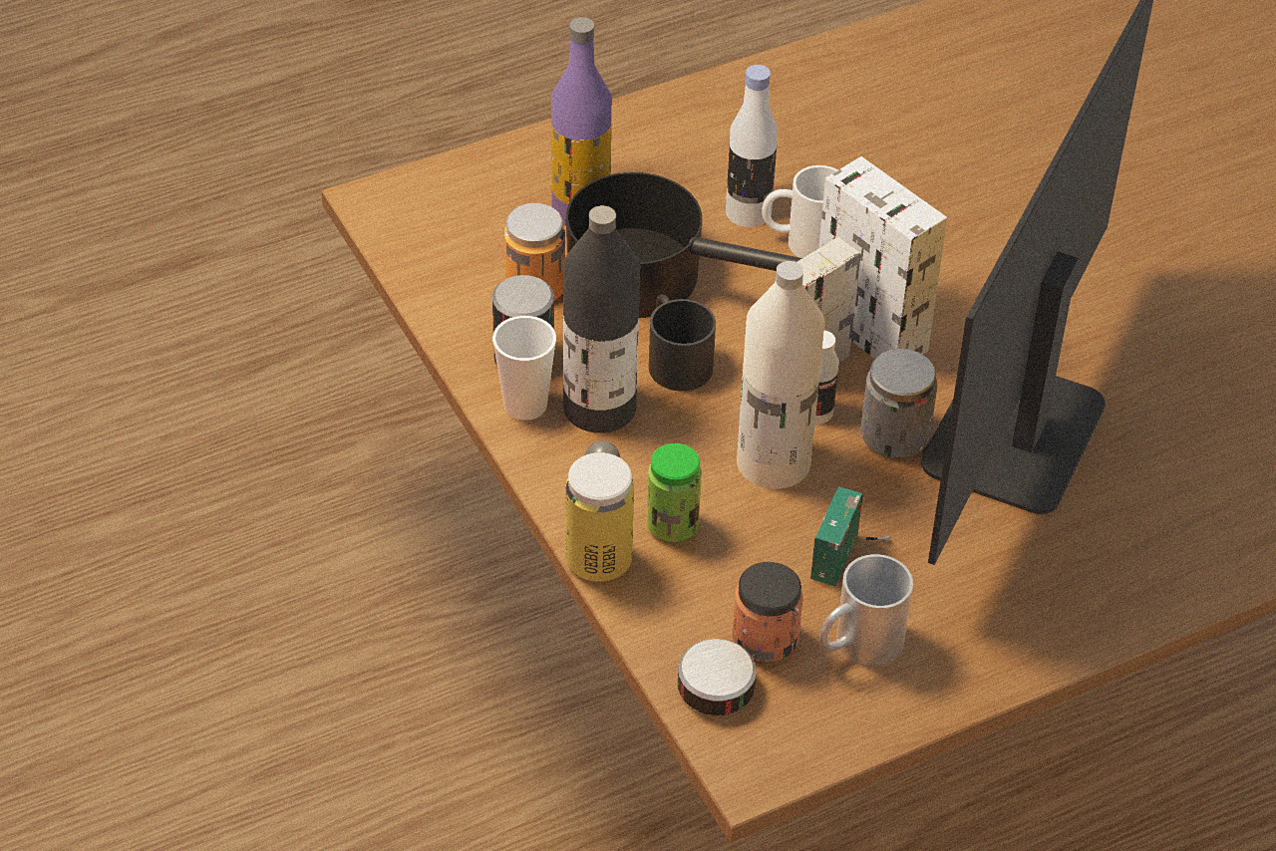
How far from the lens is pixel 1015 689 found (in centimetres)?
286.6

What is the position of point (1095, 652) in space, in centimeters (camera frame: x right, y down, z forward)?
(50.9, 25.2, 290.4)

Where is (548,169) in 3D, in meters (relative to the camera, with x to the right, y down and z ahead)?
(-0.118, -0.337, 3.441)

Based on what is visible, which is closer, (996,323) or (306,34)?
(996,323)

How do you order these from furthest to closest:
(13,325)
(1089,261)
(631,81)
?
(631,81)
(13,325)
(1089,261)

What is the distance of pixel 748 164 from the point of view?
10.814ft

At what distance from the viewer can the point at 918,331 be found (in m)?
3.17

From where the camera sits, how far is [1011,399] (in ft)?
9.81

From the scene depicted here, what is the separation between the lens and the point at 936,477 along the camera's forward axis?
3.07 meters

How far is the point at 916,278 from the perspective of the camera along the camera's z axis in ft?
10.15

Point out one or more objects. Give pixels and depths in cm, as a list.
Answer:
- bottle [780, 383]: 293.2 cm

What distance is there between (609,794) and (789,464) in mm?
790

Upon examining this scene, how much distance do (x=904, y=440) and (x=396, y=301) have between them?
2.195 ft

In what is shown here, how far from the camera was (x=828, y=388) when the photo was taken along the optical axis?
3093 millimetres

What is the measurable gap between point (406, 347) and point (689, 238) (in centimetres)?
101.8

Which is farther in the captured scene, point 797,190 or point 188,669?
point 188,669

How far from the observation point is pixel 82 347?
13.815 ft

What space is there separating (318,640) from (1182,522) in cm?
135.9
